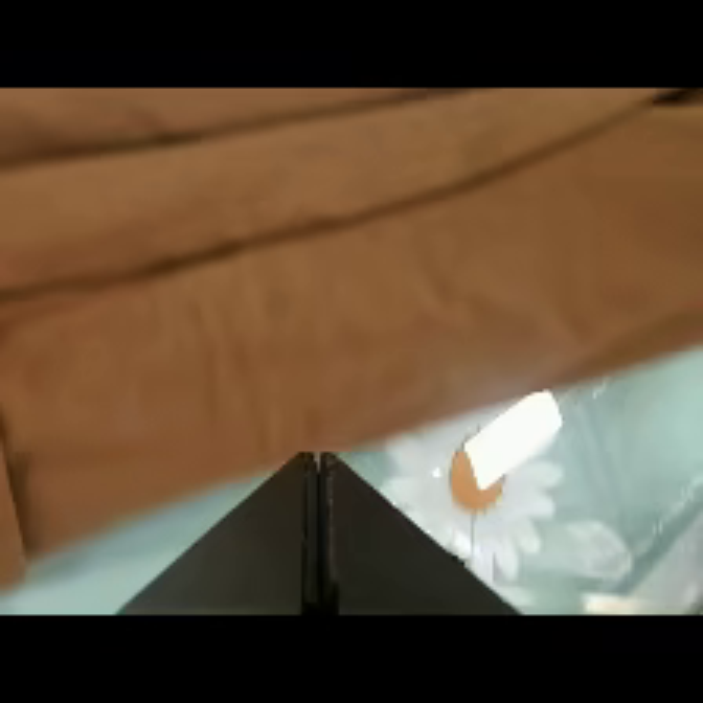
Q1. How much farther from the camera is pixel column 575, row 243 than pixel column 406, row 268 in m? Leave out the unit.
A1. 0.060

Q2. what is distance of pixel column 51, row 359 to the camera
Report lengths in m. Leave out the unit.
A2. 0.271

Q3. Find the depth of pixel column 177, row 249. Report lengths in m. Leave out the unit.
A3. 0.294

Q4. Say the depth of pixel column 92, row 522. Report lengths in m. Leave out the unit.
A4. 0.277

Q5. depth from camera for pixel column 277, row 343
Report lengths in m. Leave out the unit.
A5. 0.317

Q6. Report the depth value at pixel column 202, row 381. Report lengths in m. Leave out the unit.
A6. 0.299

